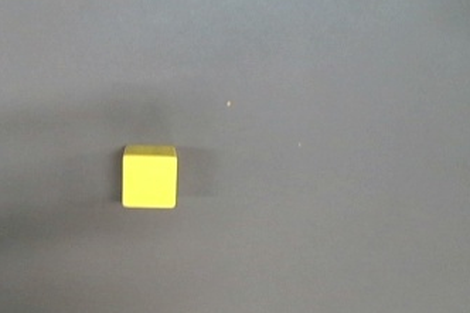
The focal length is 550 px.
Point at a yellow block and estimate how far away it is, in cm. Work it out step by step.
Pixel: (149, 177)
Endpoints: (119, 177), (179, 177)
Span in the image = 179 − 119 = 60 px
Real span ≈ 5.5 cm
Depth = focal length × real span / span in the image = 550 × 5.5 / 60 = 50.4 cm
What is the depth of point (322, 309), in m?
0.59
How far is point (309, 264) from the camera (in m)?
0.58
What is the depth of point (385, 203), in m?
0.56
